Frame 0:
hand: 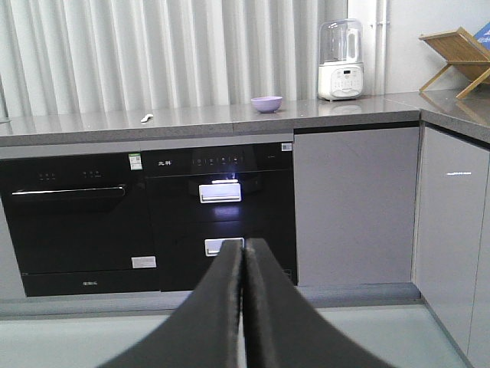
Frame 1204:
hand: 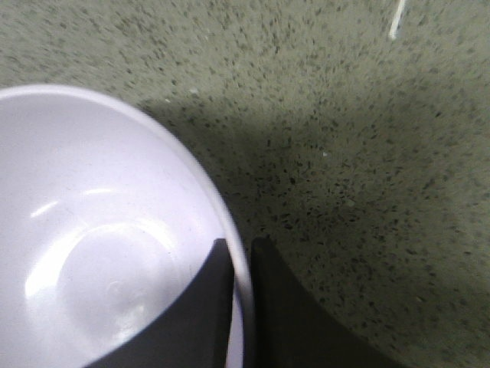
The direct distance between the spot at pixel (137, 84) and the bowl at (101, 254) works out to 0.3 feet.
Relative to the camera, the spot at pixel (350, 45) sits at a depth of 0.6 feet.
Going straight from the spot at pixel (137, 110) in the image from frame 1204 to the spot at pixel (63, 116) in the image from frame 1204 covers 0.1 feet.
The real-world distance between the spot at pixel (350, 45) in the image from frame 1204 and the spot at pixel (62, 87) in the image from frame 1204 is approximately 0.4 feet.
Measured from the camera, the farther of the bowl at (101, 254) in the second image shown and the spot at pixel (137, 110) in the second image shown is the bowl at (101, 254) in the second image shown.
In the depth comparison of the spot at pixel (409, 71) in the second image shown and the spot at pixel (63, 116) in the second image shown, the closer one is the spot at pixel (63, 116) in the second image shown.
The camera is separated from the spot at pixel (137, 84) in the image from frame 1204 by 0.6 feet.
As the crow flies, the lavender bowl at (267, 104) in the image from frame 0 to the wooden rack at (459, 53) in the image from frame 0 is 2.9 feet.
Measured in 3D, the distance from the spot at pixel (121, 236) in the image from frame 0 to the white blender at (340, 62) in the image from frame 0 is 4.1 feet.
